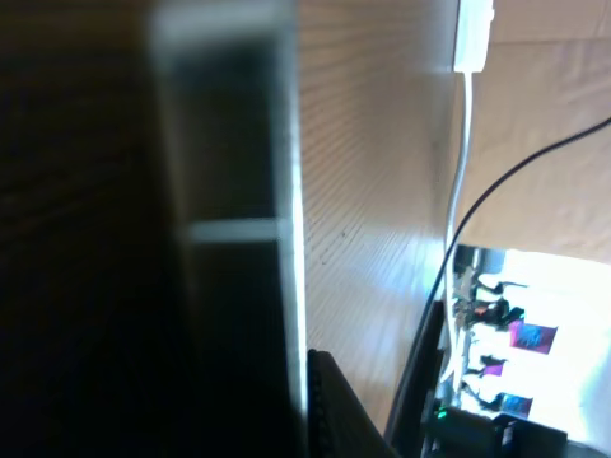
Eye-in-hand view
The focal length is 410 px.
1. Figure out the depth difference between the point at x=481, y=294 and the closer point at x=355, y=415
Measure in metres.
2.393
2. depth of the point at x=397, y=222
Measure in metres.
0.259
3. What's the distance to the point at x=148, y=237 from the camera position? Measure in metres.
0.068
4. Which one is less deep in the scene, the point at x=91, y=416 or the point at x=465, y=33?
point at x=91, y=416
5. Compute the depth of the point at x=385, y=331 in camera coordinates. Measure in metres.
0.279
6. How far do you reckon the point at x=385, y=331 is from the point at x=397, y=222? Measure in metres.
0.076
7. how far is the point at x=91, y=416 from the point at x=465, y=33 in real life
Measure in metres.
0.434
